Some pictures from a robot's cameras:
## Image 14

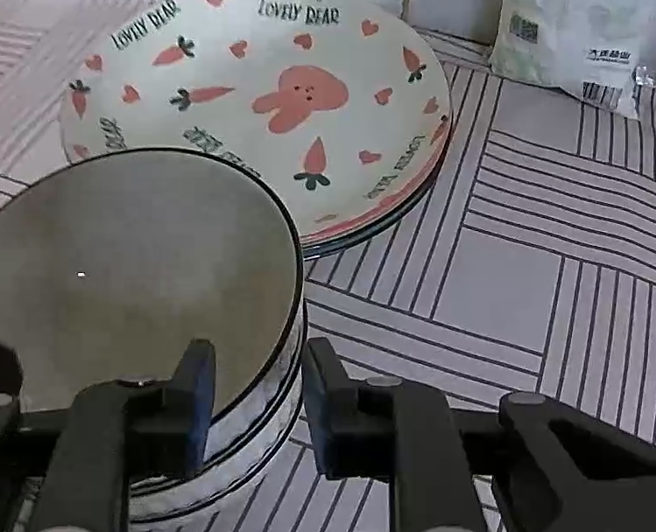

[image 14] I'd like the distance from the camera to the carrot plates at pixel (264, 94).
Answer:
Looks like 35.4 cm.
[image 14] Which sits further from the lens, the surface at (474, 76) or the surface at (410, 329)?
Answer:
Looks like the surface at (474, 76).
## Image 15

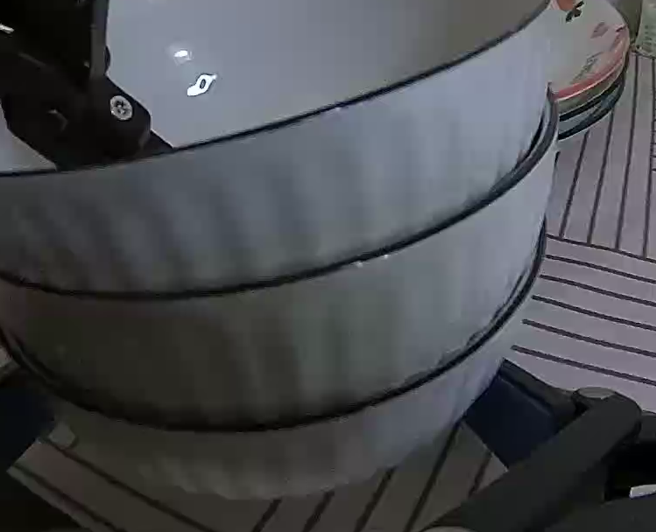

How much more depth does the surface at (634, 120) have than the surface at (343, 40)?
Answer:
Roughly 12.7 cm.
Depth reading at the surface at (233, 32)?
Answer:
I'd say 15.3 cm.
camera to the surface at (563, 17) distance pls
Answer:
Looks like 28.0 cm.
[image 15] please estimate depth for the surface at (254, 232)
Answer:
I'd estimate 6.8 cm.
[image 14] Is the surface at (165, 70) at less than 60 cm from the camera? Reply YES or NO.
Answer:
YES
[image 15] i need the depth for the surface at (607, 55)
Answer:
Roughly 22.3 cm from the viewpoint.
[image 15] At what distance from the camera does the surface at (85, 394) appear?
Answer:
Close to 8.8 cm.
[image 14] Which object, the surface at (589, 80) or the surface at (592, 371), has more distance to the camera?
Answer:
The surface at (589, 80), I'd say.
